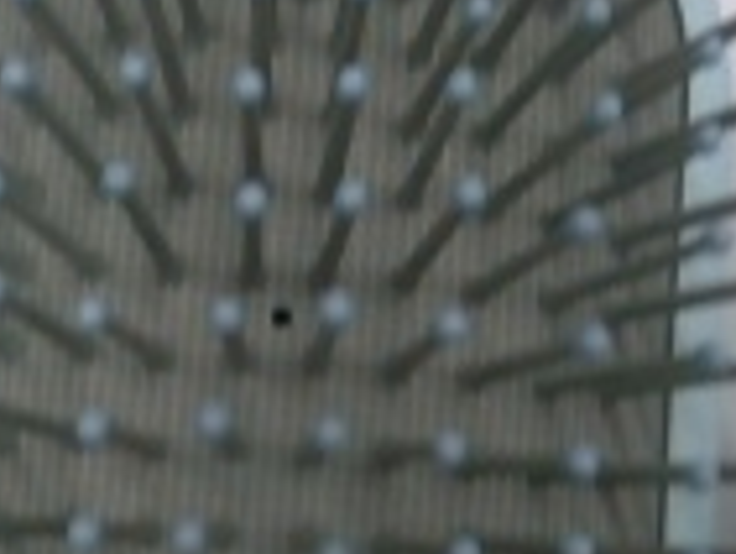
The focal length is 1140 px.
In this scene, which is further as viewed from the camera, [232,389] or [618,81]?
[618,81]

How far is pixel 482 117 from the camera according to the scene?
0.111 metres

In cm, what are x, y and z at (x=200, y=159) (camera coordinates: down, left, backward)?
(-1.1, 1.6, -10.7)

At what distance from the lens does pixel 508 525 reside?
0.102 metres

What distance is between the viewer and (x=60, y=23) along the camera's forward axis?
0.107m

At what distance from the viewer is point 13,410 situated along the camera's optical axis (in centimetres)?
9.6

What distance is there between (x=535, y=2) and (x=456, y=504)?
49 mm

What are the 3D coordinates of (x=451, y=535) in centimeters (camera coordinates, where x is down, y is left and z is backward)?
(2.2, -0.7, -9.4)

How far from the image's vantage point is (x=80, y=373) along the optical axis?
10.0cm

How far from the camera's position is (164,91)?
0.107m

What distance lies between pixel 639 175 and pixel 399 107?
0.93 inches

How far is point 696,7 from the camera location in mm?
117

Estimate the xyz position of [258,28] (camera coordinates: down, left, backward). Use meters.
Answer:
(-0.023, 0.011, -0.110)

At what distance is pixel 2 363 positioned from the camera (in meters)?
0.100

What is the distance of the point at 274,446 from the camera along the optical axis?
0.090 metres

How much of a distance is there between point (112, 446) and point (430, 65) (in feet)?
0.157

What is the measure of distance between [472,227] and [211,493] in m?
0.037

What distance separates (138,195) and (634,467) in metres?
0.052

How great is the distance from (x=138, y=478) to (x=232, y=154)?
3.3cm

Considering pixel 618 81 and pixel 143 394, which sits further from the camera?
pixel 618 81
